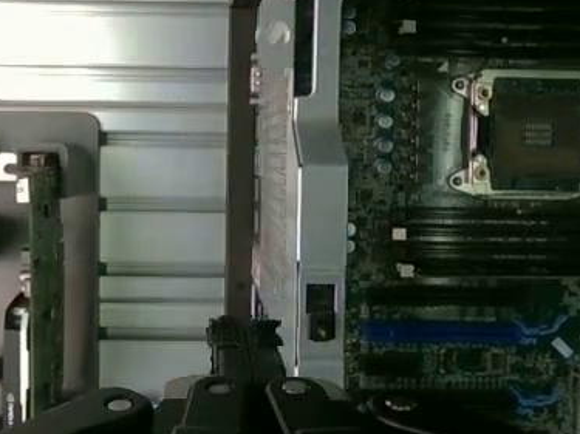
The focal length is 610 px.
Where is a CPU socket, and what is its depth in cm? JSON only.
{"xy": [537, 122], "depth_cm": 35.1}
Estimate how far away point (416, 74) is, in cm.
35.0
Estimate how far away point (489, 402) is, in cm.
35.5
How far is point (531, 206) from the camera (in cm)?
35.2
